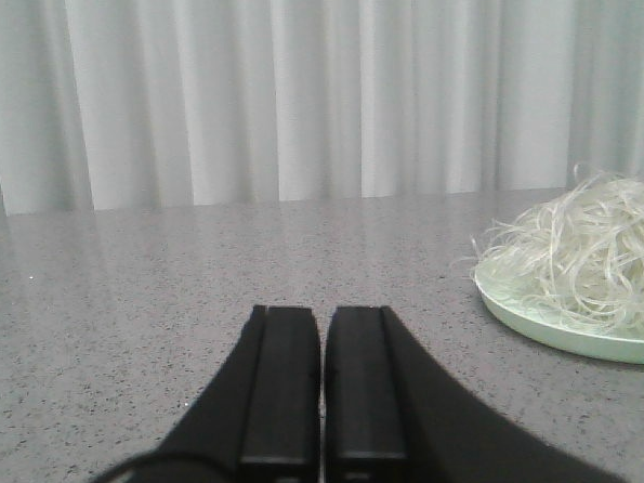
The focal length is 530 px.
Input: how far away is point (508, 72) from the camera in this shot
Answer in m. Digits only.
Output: 0.770
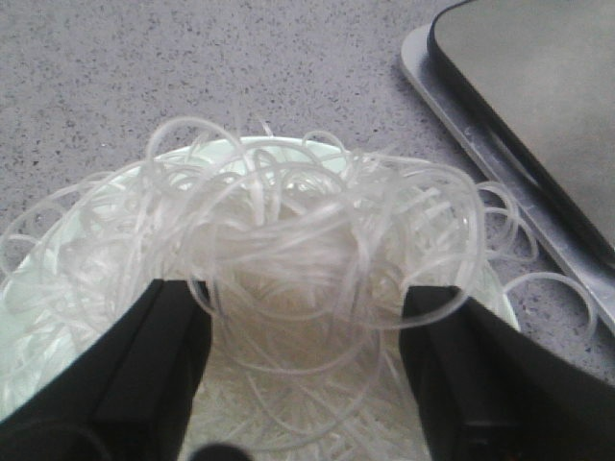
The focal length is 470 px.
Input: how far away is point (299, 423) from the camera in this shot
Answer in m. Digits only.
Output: 0.133
